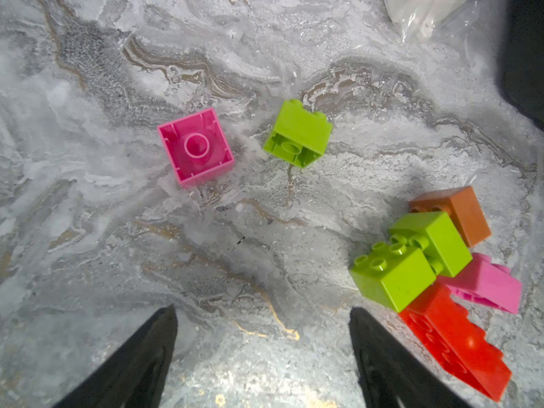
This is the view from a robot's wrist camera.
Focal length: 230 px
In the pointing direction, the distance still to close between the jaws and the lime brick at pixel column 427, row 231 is 0.047 m.
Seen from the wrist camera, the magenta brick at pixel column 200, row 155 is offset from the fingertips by 0.035 m left.
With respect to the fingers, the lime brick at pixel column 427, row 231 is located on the right.
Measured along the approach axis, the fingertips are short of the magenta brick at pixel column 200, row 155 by 0.063 m.
